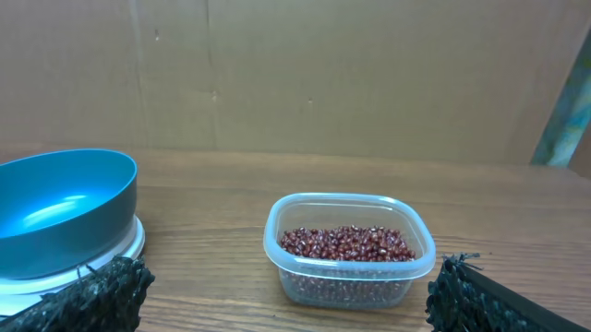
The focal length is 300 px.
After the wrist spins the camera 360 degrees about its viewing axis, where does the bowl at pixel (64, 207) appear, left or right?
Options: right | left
left
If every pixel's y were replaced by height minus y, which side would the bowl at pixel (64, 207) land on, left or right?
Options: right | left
left
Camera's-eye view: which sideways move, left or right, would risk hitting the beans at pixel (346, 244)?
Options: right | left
right
